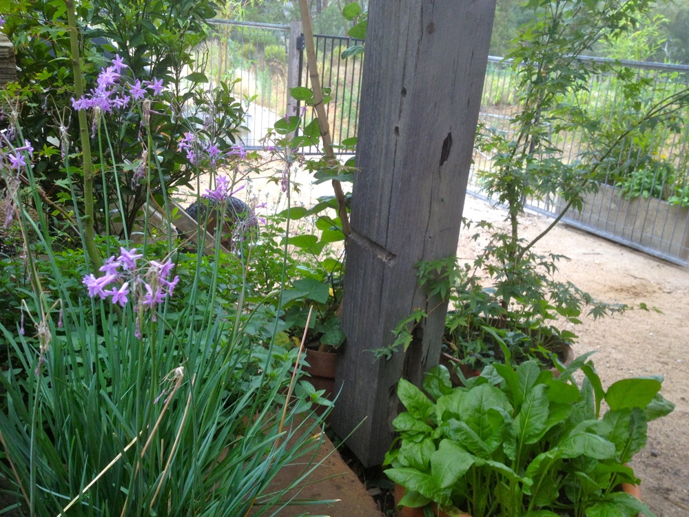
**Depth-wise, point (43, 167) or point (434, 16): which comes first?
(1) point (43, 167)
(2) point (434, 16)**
(2)

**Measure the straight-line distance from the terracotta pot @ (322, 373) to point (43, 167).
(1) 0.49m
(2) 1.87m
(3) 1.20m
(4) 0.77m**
(3)

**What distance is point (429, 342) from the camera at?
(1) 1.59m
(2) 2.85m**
(2)

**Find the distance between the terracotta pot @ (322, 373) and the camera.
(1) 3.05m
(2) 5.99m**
(1)

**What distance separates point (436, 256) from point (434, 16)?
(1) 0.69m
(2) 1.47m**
(1)

